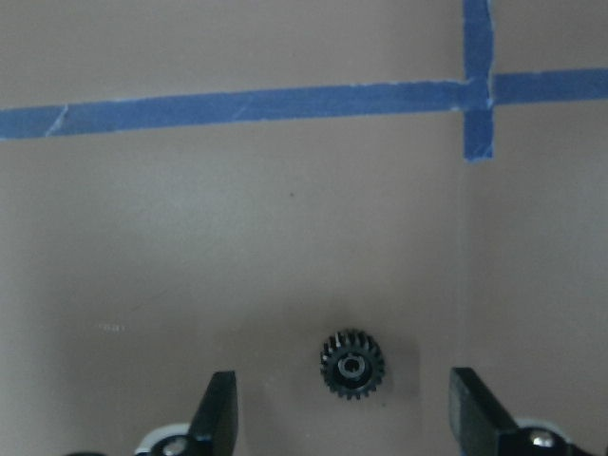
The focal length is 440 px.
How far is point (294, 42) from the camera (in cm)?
14.2
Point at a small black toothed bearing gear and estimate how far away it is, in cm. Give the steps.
Pixel: (351, 355)
Endpoints: (352, 330), (352, 396)
Apparent span = 396 - 330 = 66 px
Real span ≈ 2.3 cm
Distance from the camera = focal length * real span / apparent span = 440 * 2.3 / 66 = 15.3 cm
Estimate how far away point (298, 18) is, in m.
0.14
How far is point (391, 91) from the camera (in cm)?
14.4
